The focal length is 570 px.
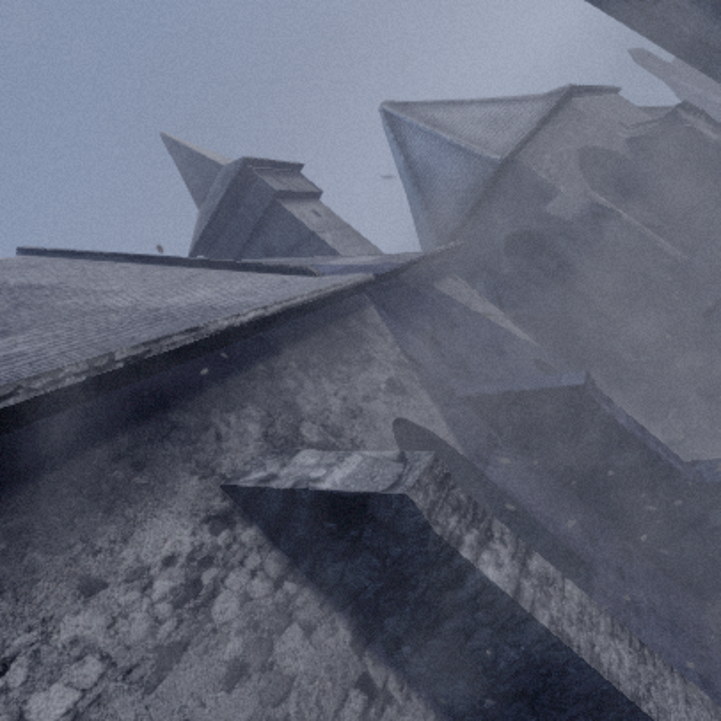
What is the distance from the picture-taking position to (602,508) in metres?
7.83

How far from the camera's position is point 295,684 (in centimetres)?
371

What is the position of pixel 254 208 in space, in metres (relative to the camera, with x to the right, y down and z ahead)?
(-3.79, -5.45, 19.59)

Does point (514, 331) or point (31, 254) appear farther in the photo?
point (514, 331)

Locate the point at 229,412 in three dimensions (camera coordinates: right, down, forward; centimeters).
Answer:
(-119, 45, 515)

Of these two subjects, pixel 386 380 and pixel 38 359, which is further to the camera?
pixel 386 380

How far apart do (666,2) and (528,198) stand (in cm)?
617

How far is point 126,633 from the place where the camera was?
10.9 feet

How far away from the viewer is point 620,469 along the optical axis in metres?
7.59

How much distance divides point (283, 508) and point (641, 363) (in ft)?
38.1

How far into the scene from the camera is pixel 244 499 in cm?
440

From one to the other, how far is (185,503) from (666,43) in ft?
34.3

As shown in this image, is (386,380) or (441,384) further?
(441,384)

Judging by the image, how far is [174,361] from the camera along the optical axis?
16.4 feet

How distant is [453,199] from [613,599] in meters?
10.7

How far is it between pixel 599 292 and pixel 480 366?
5.52m

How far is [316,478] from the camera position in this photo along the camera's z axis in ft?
14.1

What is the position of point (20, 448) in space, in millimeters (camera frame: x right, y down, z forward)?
(-2254, 569, 3698)

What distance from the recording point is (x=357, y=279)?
8.21 meters

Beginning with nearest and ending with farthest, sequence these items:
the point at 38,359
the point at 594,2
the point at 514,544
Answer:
the point at 514,544 < the point at 38,359 < the point at 594,2

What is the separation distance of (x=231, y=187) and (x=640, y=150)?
42.0 feet

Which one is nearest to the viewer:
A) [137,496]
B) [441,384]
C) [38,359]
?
[137,496]

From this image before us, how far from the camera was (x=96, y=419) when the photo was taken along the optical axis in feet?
13.9
